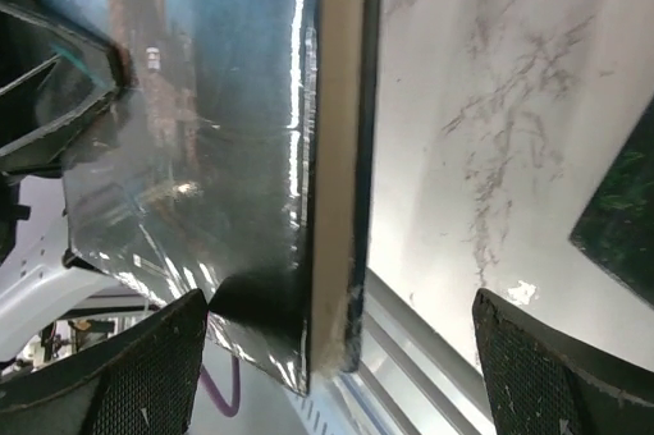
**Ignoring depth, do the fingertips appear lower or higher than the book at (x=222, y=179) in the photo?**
Lower

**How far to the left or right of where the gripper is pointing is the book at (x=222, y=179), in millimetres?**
Left 31 millimetres

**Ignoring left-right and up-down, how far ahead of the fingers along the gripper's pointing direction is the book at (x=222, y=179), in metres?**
0.015 metres

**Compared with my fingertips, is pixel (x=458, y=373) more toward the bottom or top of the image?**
Bottom

